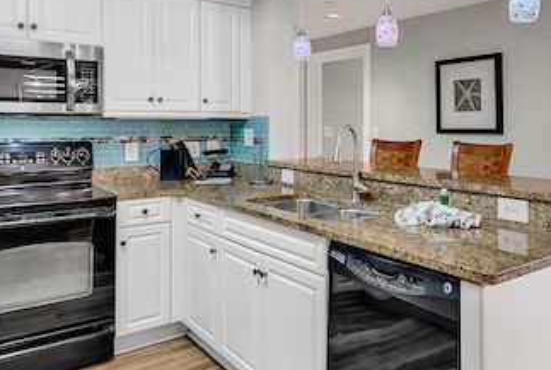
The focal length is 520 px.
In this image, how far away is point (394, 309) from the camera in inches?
65.5

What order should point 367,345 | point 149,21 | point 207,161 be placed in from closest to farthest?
point 367,345 < point 149,21 < point 207,161

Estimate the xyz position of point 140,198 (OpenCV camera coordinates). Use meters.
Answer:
(-0.74, 0.06, 3.05)

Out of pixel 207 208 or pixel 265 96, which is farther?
pixel 265 96

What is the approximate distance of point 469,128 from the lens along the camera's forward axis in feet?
14.0

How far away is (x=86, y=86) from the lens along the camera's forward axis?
10.3 ft

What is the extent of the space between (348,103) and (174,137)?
118 inches

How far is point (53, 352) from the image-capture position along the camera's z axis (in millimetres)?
2884

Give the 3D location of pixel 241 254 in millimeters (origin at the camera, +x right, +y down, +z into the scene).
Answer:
(-149, 320, 2542)

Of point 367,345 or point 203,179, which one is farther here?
point 203,179

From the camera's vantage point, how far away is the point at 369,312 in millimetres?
1768

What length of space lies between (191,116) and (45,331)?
1.50m

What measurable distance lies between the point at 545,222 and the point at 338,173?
3.72 feet

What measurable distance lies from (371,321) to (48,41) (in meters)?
2.42

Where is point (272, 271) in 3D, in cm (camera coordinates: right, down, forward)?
(0, 36, 230)

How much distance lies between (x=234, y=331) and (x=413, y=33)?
334 centimetres

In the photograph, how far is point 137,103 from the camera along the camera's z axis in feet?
11.0

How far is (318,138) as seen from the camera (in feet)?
22.3

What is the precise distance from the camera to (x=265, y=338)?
238cm

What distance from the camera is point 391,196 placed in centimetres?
244

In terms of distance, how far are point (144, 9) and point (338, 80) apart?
353 cm

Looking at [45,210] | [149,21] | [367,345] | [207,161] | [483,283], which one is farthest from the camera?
[207,161]
